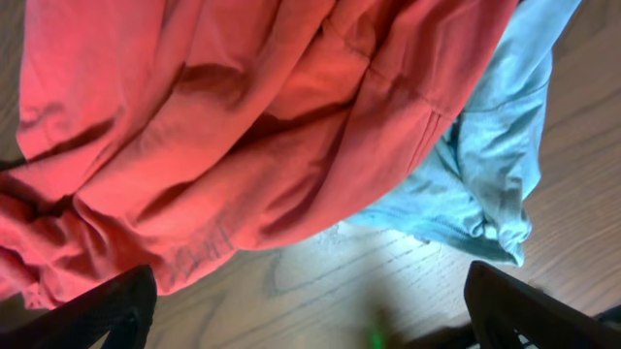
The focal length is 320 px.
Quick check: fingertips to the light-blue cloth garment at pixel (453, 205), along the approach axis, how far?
~16.6 centimetres
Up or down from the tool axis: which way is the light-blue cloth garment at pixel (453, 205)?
down
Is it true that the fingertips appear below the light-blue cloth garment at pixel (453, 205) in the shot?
yes
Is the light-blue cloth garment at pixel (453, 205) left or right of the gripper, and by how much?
right by 12.6 centimetres
